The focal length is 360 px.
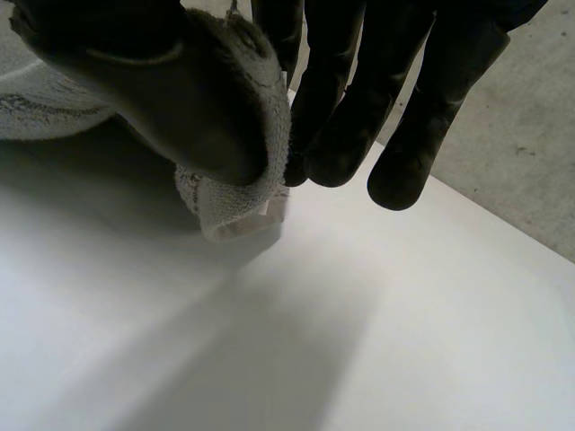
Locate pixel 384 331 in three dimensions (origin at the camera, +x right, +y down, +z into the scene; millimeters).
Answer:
(90, 106, 315)

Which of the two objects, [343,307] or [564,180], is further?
[564,180]

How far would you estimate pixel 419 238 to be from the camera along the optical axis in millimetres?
451

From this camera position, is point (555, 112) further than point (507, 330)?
Yes

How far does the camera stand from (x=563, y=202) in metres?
0.545

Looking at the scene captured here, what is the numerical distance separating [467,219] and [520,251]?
8.7 centimetres

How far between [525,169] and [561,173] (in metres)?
0.048

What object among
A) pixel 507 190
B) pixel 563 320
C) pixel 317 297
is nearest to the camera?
pixel 317 297

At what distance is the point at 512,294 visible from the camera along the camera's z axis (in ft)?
1.414

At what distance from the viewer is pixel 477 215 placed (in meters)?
0.555

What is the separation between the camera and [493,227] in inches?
21.48

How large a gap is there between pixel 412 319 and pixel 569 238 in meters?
0.397

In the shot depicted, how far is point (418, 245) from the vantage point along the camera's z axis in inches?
17.29

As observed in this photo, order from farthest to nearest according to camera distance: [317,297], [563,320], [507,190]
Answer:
[507,190], [563,320], [317,297]

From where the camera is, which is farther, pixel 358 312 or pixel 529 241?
pixel 529 241

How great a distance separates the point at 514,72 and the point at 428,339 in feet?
1.451

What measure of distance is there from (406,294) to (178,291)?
228 millimetres

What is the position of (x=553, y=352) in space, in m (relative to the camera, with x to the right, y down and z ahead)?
(0.292, 0.152, 0.379)

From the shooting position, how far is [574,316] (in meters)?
0.445

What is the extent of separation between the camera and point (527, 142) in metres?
0.546

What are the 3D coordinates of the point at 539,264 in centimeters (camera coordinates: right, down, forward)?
(37.1, 7.6, 50.9)

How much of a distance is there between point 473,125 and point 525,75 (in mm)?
95

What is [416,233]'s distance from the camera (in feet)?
1.504
